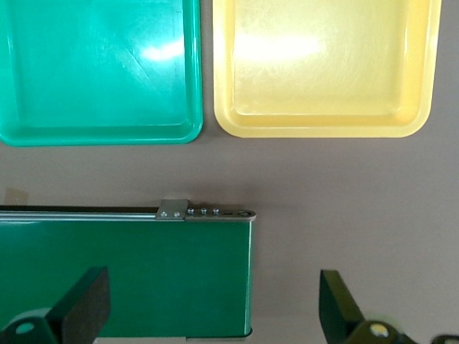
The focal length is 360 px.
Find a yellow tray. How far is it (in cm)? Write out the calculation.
Pixel: (328, 6)
Endpoints: (214, 30), (438, 30)
Apparent size = 438 - 214 = 224 px
True size ≈ 26.6 cm
Distance from the camera = focal length * true size / apparent size = 360 * 26.6 / 224 = 42.8 cm
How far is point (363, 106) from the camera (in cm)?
46.4
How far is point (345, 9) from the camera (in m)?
0.440
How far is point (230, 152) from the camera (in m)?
0.466
